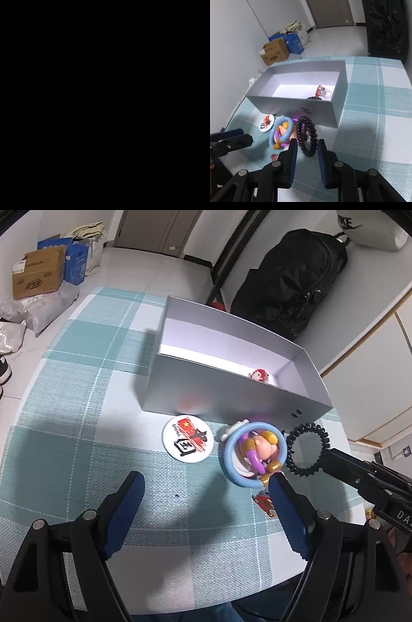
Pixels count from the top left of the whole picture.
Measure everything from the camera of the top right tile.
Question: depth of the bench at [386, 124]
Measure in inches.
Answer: around 5.6 inches

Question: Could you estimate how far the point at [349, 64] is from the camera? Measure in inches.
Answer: around 10.7 inches

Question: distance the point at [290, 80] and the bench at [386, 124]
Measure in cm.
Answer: around 22.5 centimetres

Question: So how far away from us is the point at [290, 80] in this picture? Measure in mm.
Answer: around 269 millimetres

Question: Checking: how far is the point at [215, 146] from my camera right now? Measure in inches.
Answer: around 3.6 inches

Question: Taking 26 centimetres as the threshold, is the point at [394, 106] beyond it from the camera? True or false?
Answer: false

